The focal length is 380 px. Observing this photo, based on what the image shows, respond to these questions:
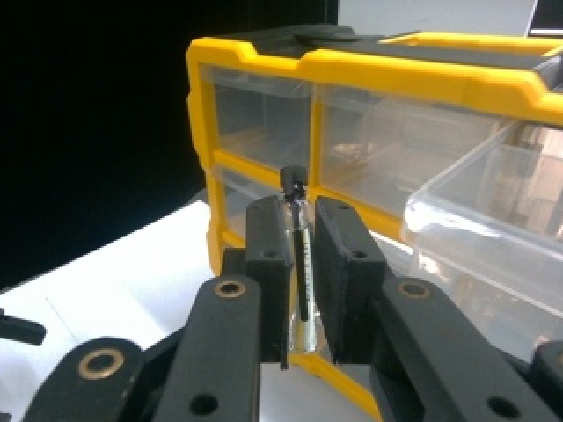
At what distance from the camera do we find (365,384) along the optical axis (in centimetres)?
35.7

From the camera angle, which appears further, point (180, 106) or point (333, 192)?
point (180, 106)

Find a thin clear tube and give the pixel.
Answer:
[299, 291]

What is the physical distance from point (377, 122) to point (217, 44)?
15.0 cm

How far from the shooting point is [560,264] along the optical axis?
9.8cm

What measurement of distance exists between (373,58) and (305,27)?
0.616ft

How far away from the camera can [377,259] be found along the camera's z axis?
0.253ft

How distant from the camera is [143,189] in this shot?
1.37 m

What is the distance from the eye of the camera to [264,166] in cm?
33.2

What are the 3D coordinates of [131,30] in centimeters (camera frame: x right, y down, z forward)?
(-45.8, -55.0, 113.8)

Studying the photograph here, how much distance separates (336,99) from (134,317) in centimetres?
37.1

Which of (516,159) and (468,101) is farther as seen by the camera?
(468,101)

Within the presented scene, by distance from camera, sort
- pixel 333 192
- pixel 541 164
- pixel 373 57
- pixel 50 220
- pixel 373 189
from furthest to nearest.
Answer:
1. pixel 50 220
2. pixel 333 192
3. pixel 373 189
4. pixel 373 57
5. pixel 541 164

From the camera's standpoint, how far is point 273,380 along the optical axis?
39.6cm

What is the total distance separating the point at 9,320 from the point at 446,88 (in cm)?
40.7

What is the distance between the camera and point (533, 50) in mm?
271

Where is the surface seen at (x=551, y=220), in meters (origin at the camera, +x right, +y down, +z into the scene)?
(0.113, 0.004, 0.165)

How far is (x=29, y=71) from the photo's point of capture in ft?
3.18
